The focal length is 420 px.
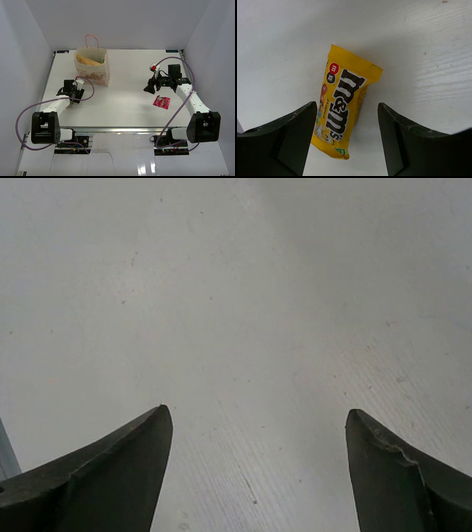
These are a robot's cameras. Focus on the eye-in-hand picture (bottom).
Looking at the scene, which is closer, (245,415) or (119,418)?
(245,415)

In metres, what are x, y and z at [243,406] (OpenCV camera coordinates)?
(0.006, 0.038, 0.306)

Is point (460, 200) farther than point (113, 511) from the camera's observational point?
Yes

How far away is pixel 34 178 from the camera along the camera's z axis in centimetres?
39.2

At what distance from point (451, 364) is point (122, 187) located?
297mm

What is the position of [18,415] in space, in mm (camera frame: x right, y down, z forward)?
(-173, 48, 352)

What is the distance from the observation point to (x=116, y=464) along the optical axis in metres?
0.102

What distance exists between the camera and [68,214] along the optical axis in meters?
0.375

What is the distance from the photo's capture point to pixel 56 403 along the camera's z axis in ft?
1.131

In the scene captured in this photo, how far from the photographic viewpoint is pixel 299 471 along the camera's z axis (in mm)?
288

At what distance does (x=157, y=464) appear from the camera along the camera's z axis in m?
0.136

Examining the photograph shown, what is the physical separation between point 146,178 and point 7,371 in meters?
0.196

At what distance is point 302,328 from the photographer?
306 millimetres

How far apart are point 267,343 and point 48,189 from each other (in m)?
0.241

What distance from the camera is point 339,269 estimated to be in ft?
1.008

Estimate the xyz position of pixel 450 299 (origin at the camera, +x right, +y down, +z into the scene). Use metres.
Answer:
(0.150, -0.039, 0.283)

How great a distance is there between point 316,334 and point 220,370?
0.076 meters

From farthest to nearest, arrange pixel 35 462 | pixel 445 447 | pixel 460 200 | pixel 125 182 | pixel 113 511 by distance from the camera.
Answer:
pixel 125 182 → pixel 35 462 → pixel 460 200 → pixel 445 447 → pixel 113 511

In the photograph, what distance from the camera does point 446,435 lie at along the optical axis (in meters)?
0.268

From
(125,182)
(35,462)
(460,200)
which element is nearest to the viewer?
(460,200)

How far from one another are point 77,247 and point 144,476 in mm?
293

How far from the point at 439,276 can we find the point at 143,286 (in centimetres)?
22.3

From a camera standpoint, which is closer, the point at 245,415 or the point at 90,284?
the point at 245,415
